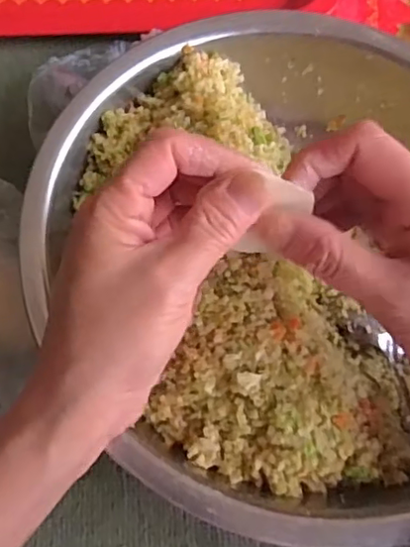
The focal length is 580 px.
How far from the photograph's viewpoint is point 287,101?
395mm

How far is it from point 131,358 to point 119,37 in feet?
0.96

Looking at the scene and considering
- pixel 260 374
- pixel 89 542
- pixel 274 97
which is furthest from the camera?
pixel 274 97

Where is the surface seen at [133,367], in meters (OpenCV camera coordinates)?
(-0.026, 0.032, 0.213)

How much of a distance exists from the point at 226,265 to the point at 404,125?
170 mm

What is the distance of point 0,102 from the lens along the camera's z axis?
400 mm

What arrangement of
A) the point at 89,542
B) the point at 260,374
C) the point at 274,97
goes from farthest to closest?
1. the point at 274,97
2. the point at 89,542
3. the point at 260,374

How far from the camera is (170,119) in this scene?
32.4 cm

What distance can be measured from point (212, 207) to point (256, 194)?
0.060 feet

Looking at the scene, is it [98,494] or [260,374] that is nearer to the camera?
[260,374]

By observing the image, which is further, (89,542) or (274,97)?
(274,97)

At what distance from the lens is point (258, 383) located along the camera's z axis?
11.38 inches

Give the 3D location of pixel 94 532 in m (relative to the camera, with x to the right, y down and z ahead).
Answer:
(-0.062, 0.138, 0.332)

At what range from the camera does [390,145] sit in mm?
233

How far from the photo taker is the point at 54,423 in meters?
0.21

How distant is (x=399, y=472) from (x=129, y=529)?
0.14 metres

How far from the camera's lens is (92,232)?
0.22 metres

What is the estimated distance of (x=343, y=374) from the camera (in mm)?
313

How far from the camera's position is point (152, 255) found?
217 mm

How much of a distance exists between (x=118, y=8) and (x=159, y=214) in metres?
0.25

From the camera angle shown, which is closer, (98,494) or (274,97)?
(98,494)

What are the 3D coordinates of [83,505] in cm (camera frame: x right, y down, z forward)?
(-6.9, 12.6, 33.5)
